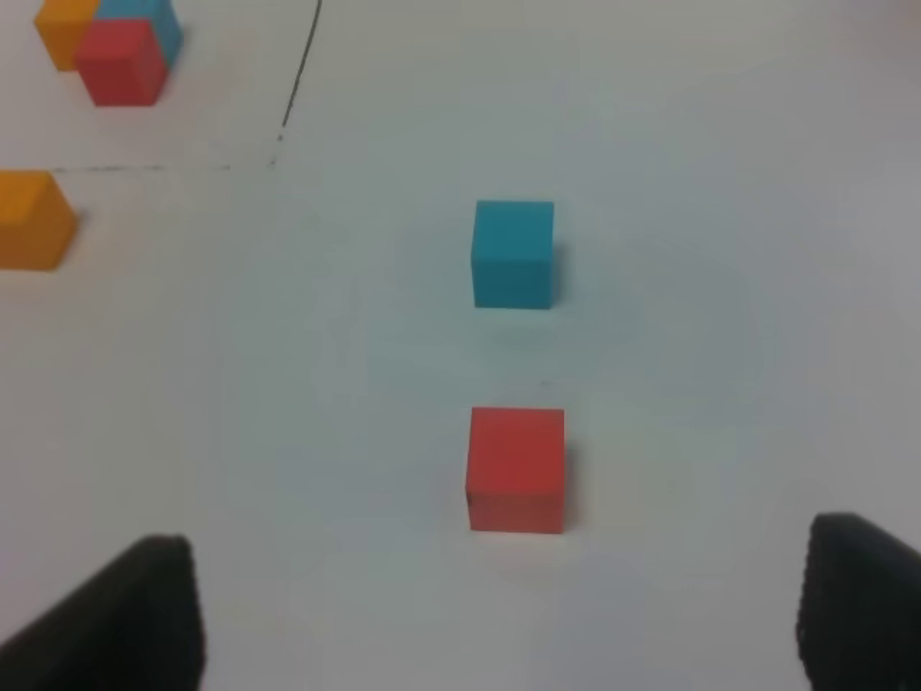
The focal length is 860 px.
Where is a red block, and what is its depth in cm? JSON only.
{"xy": [517, 467], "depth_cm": 35.7}
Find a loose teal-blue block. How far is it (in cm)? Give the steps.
Location: (514, 255)
Endpoints: (513, 202), (513, 308)
Size in the image = 308 - 202 = 106 px
Physical size: about 5.5 cm
Depth = focal length * physical size / size in the image = 860 * 5.5 / 106 = 44.6 cm
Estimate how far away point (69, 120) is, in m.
0.578
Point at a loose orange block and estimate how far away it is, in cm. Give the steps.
Location: (29, 219)
Endpoints: (39, 170), (39, 269)
Size in the image = 269 - 170 = 99 px
Physical size: about 5.5 cm
Depth = focal length * physical size / size in the image = 860 * 5.5 / 99 = 47.8 cm
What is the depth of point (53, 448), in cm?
41.8
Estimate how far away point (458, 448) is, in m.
0.406
